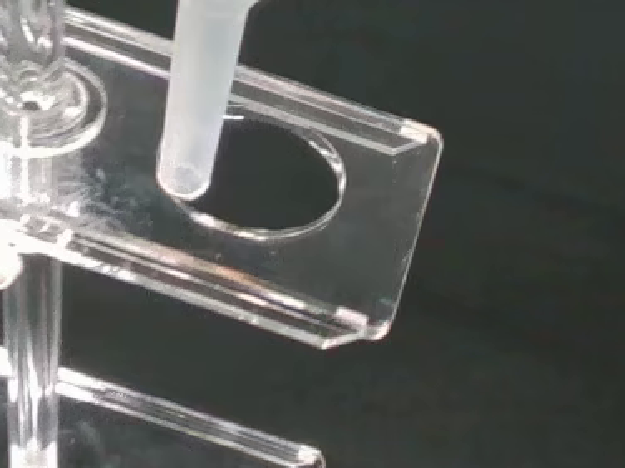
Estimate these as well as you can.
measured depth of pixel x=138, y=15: 58.7cm.
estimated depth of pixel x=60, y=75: 24.4cm.
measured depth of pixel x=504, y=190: 54.1cm.
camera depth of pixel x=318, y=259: 22.7cm.
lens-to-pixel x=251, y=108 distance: 26.2cm.
